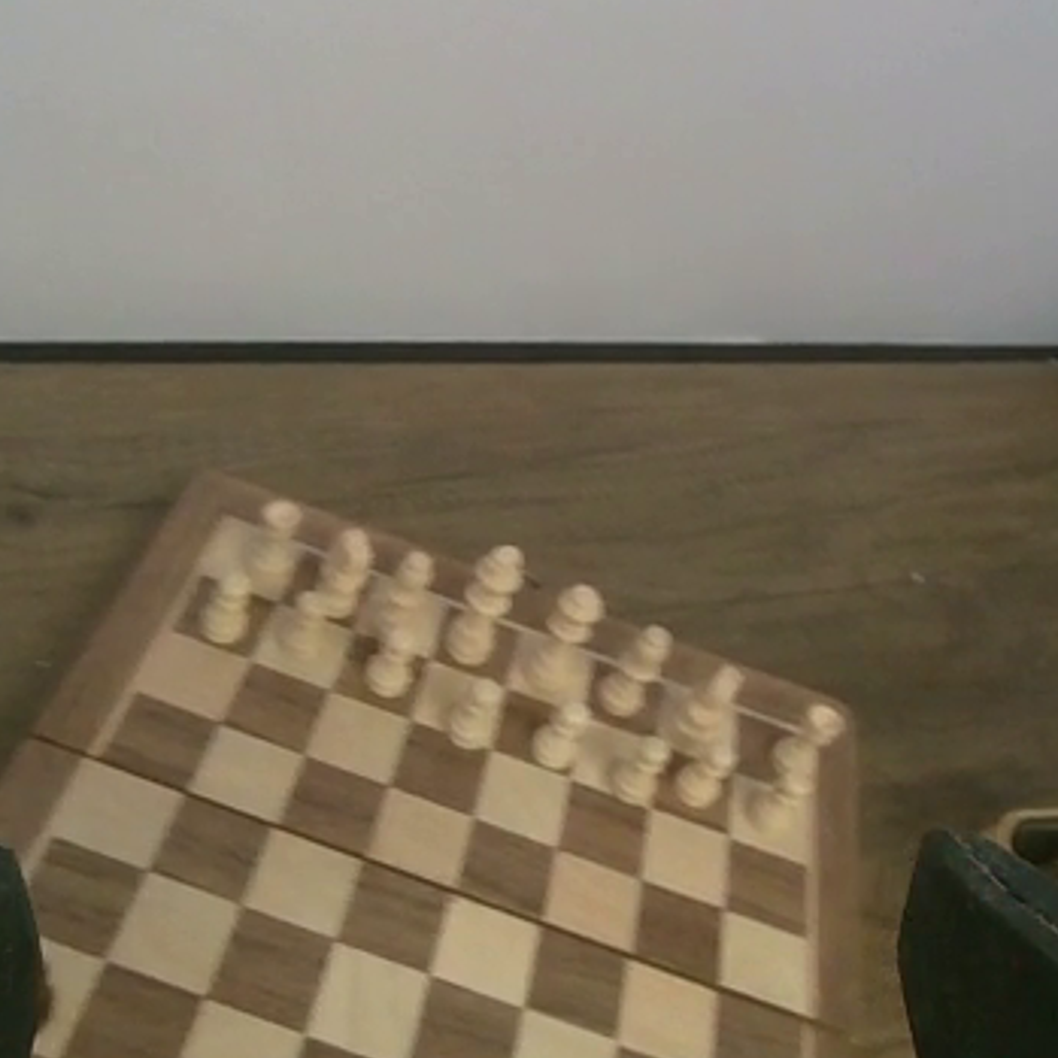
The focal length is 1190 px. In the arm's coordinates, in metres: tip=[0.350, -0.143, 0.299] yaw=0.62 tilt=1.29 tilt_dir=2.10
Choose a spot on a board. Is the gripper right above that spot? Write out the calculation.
Board: at (362, 956)
Where the gripper would land: below the picture
Error right in the picture ≈ 0.041 m
Error up in the picture ≈ 0.125 m
Picture right, in the arm's axes = (cos(yaw), sin(yaw)) = (cos(0.62), sin(0.62)) = (0.814, 0.581)
Picture up, in the arm's axes = (-sin(yaw), cos(yaw)) = (-0.581, 0.814)
Move = error right × picture right + error up × picture up = 0.041 × (0.814, 0.581) + 0.125 × (-0.581, 0.814) = (-0.039, 0.126) m
Goal = tip + move = (0.350, -0.143) + (-0.039, 0.126) = (0.311, -0.017) m
Distance to move = √((-0.039)² + 0.126²) = 0.132 m
Lined up (within 0.02 m)? 0.132 ≥ 0.02, so no
